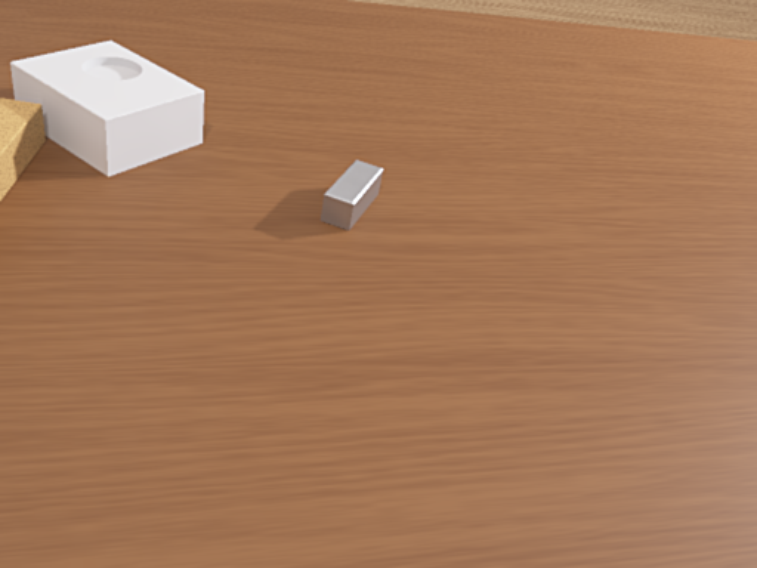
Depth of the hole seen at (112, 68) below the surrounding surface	0.6 cm
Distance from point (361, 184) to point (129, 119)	14.3 cm
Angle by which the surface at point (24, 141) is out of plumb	1 deg
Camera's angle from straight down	53 deg
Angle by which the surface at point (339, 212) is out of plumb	0 deg
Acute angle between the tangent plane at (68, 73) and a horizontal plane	0 deg
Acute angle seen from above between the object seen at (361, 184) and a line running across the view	70 deg
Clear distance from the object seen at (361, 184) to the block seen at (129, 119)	10.6 cm
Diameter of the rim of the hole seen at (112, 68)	3.7 cm
